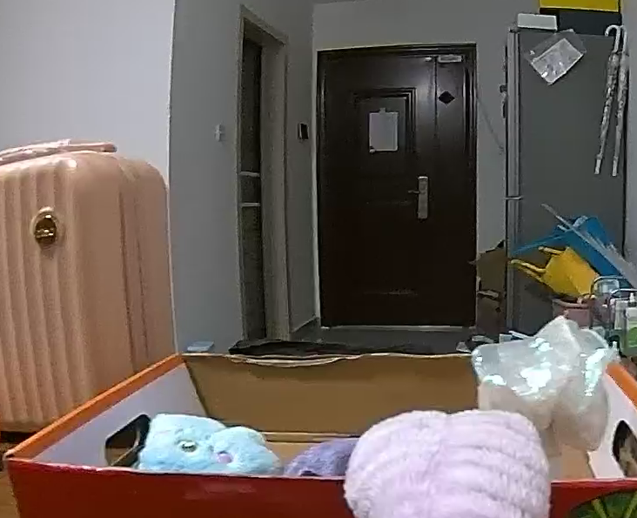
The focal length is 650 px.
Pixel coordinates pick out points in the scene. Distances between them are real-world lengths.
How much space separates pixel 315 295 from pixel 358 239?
1.784 feet

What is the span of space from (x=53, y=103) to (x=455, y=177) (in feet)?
9.549

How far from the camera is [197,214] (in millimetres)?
3121

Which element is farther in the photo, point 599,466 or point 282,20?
point 282,20

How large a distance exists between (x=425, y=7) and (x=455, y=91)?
0.705 meters

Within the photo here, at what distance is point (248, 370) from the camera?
19.44 inches

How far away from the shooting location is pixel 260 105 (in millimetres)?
4225

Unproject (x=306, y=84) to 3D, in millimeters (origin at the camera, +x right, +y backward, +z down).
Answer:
(-124, -4725, -1304)

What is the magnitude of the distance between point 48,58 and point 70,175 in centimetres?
286.8

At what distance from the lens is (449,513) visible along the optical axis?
0.116 meters

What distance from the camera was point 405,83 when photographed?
474.5 centimetres

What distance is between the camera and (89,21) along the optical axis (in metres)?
2.859

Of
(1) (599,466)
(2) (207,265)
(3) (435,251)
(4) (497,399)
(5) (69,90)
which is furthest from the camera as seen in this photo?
(3) (435,251)

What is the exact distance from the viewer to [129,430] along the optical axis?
0.405 metres

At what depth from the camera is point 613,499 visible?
22.2 centimetres

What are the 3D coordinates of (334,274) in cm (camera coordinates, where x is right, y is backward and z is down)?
(12.3, -500.0, 12.1)

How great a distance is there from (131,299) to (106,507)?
0.280 m

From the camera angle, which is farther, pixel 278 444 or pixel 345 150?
pixel 345 150

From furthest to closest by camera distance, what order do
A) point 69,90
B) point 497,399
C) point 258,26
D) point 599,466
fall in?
point 258,26 → point 69,90 → point 599,466 → point 497,399

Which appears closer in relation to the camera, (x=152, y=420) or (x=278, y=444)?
(x=152, y=420)

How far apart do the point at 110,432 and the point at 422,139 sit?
4.569 meters

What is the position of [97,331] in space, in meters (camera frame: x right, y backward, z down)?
(-0.177, -0.496, 0.050)

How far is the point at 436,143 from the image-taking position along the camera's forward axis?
4.727 m
